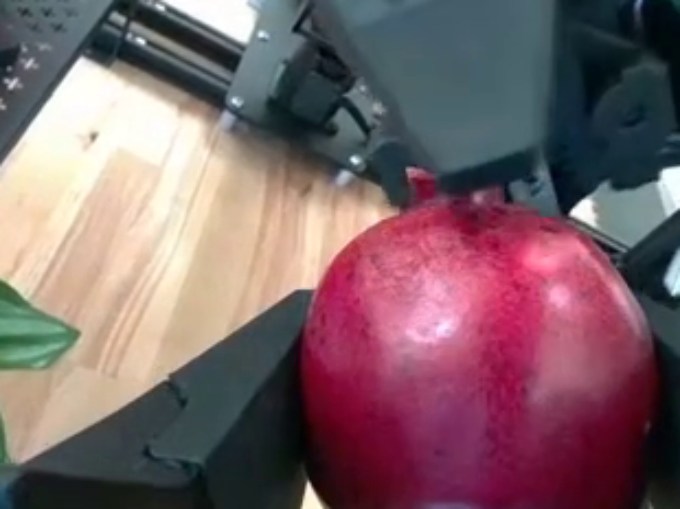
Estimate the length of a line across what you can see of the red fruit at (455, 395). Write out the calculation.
True span ≈ 4.1 cm
Endpoints: (303, 387), (652, 406)
Span in the image = √((652 − 303)² + (406 − 387)²) = 350 px
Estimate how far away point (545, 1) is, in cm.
9.9
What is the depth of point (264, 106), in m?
0.582
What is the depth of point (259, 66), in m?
0.602
